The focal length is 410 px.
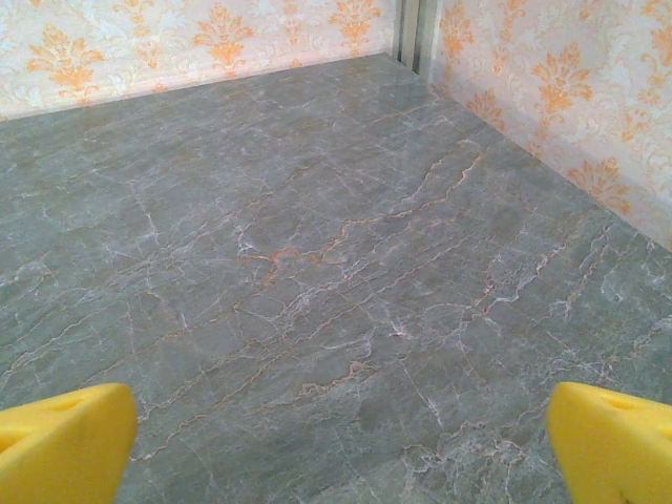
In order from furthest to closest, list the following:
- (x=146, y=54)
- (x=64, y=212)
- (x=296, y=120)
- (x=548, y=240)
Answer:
(x=146, y=54) > (x=296, y=120) > (x=64, y=212) > (x=548, y=240)

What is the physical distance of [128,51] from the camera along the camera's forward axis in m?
0.378

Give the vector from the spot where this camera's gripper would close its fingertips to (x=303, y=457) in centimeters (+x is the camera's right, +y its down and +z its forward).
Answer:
(-1.4, 4.5, 6.4)

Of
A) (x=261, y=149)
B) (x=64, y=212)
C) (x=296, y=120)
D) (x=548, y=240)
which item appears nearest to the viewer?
(x=548, y=240)

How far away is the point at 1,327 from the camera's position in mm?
203

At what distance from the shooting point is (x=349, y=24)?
1.463 feet

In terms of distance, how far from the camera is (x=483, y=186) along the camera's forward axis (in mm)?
280

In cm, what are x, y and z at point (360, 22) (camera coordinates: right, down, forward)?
(2.2, -24.9, 44.9)

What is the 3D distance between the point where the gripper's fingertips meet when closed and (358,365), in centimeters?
9.4

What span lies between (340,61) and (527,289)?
0.339 meters

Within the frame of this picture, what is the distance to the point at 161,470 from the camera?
0.507ft

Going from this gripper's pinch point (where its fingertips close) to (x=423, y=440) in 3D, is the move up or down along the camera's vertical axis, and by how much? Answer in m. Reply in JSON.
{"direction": "down", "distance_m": 0.041}

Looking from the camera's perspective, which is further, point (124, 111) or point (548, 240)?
point (124, 111)

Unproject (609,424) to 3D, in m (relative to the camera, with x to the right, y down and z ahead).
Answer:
(0.049, 0.032, 0.074)

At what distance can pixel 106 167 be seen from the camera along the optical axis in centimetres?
30.4

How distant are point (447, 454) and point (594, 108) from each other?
0.282m

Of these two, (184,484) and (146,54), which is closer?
(184,484)

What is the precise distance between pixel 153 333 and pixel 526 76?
0.355 meters

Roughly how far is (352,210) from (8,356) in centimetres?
19.4

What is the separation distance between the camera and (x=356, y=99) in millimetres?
380

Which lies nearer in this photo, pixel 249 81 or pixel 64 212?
pixel 64 212

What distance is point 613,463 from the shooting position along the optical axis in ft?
0.238

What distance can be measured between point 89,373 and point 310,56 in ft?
1.271

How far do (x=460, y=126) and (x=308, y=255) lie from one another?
0.190 m

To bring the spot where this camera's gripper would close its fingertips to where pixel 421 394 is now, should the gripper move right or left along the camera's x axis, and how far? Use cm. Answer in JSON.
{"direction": "right", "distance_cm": 3.4}

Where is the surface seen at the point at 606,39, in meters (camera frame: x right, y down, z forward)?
(0.186, -0.147, 0.285)

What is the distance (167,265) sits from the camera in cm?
23.2
